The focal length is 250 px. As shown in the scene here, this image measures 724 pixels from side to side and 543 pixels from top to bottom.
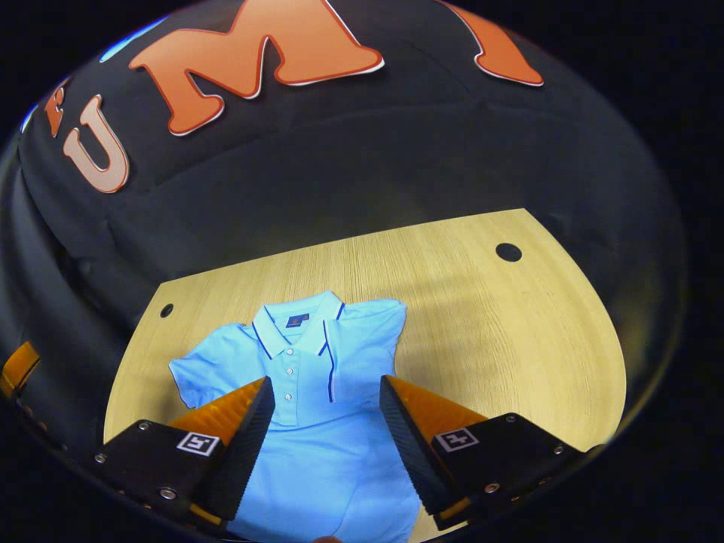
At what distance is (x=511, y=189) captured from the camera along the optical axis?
42.0 cm

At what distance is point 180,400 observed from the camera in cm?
28.7

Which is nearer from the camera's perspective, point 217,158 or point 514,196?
point 217,158

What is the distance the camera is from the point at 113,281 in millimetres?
443

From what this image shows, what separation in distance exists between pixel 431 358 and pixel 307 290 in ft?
0.885

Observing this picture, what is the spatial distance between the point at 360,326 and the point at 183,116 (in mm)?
477

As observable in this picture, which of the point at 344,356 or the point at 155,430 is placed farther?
the point at 344,356

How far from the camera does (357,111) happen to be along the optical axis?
0.284 m

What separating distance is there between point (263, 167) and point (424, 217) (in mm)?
345

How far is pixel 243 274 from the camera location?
540 mm

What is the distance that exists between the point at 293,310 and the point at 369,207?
0.881 ft

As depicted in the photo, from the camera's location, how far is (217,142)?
0.288 meters

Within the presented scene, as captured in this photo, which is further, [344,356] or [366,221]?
[366,221]

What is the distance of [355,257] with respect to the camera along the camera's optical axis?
50.0 centimetres

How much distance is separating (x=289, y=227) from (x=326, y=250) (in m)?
0.105

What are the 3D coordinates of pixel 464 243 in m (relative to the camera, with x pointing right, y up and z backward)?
(0.212, 0.065, -0.464)

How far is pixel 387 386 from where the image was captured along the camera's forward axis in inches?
4.99

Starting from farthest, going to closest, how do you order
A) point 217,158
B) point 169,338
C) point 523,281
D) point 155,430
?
point 169,338
point 523,281
point 217,158
point 155,430

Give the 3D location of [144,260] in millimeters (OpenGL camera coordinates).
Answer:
(-636, 44, -501)

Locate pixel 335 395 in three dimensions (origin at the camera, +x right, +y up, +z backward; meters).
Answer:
(-0.027, -0.181, -0.274)

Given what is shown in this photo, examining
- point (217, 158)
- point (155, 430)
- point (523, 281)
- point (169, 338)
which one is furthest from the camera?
point (169, 338)

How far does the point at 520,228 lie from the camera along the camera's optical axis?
45.9 centimetres

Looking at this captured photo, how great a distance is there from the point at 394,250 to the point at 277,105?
0.371 meters
